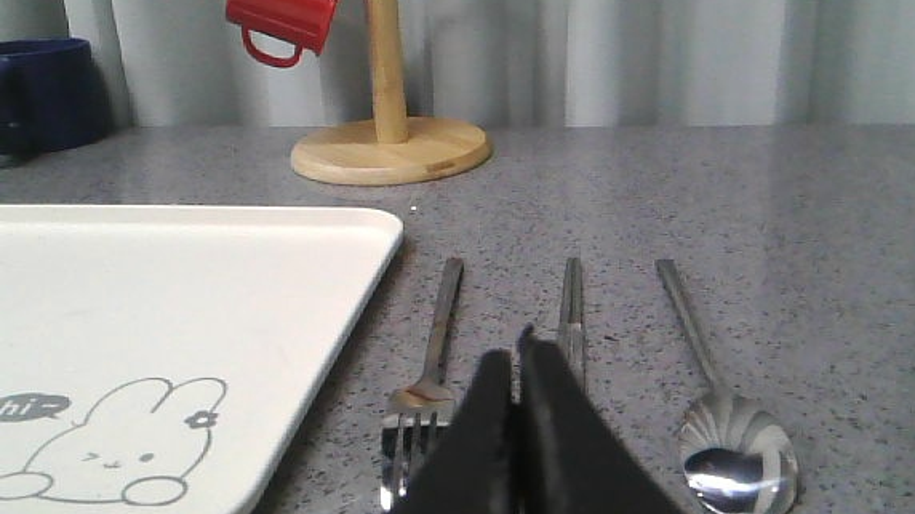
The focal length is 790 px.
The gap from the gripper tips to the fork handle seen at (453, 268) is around 295 mm.
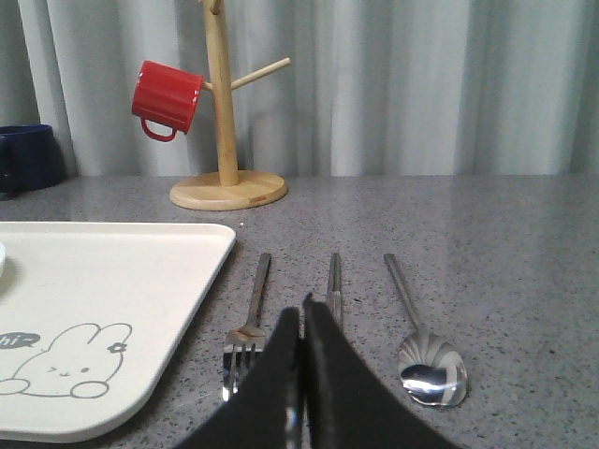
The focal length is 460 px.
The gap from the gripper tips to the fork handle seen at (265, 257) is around 295 mm.
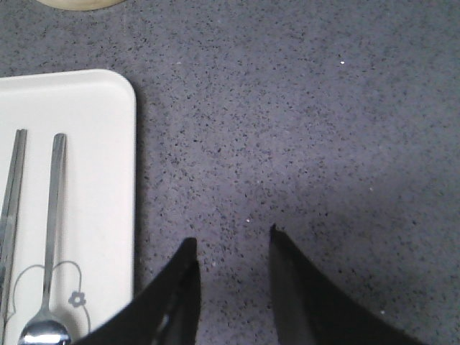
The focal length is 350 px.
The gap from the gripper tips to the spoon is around 183 mm.
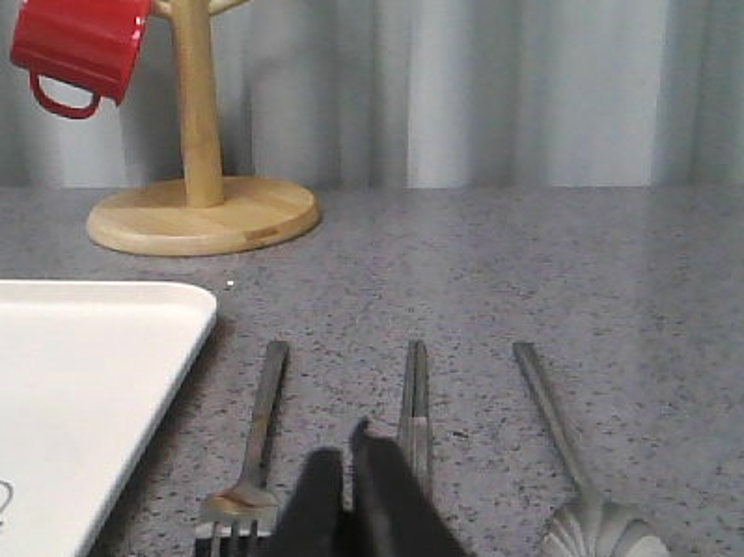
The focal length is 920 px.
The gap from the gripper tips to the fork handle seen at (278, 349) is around 296 mm.
